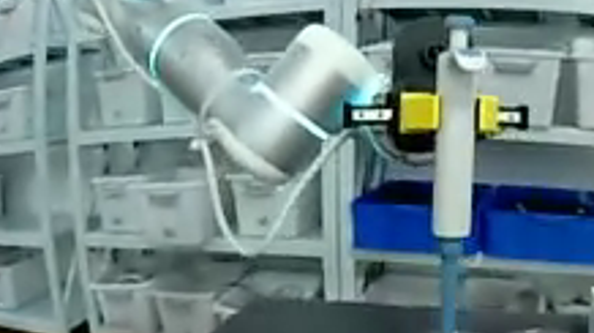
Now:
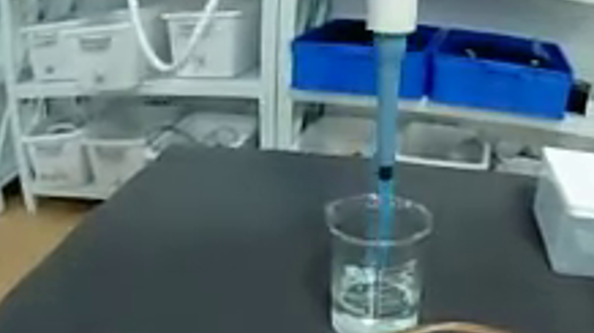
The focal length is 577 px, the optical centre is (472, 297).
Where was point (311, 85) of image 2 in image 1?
[372, 245]
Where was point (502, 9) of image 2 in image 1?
[546, 161]
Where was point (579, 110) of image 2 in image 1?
out of view
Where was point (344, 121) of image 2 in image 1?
[404, 279]
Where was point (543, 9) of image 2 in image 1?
[584, 158]
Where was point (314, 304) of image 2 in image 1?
out of view
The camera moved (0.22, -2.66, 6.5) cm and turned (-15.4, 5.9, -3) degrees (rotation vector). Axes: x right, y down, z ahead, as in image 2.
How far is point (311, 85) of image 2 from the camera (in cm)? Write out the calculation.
Match in image 1: (372, 245)
Lens distortion: too large to triangulate
Depth ≈ 162.2 cm
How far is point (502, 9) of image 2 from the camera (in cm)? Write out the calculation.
Match in image 1: (546, 161)
Lens distortion: too large to triangulate
Depth ≈ 200.7 cm
